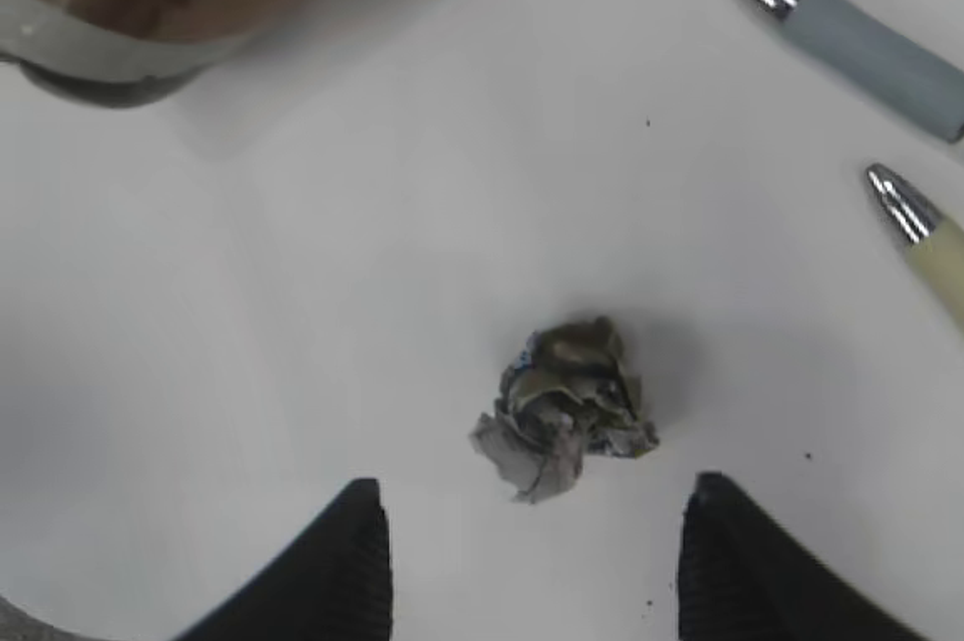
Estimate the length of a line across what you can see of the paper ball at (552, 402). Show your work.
Real size ~ 2.8 cm
Edge pixels: (526, 346), (583, 467)
Size in pixels = sqrt((583 - 526)**2 + (467 - 346)**2) = 134 px
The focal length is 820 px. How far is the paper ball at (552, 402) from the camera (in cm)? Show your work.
Distance = focal length * real size / size in pixels = 820 * 2.8 / 134 = 17.1 cm
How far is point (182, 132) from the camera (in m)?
0.19
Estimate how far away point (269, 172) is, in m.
0.18
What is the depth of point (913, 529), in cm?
18.3
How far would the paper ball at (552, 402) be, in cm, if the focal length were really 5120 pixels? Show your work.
Distance = focal length * real size / size in pixels = 5120 * 2.8 / 134 = 107.0 cm
